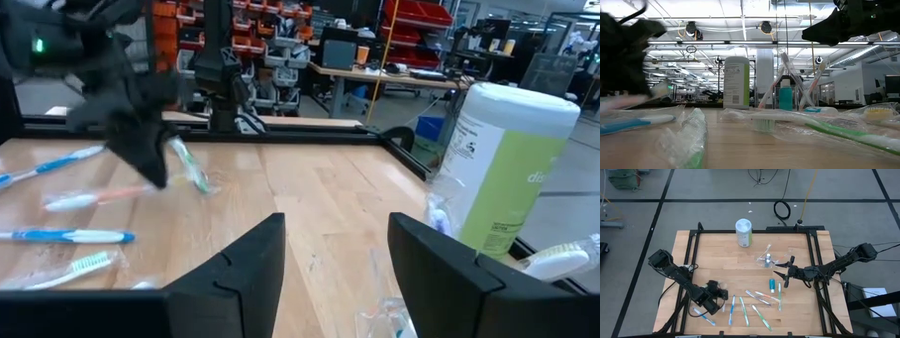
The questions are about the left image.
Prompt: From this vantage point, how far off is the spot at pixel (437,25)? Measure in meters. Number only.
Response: 3.695

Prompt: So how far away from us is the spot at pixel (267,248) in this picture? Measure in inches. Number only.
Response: 3.0

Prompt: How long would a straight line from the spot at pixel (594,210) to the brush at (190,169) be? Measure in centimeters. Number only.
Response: 334.1

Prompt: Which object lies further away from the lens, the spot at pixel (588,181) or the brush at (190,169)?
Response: spot at pixel (588,181)

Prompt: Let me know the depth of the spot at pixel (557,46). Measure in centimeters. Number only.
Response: 425.5

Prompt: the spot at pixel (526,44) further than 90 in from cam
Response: yes

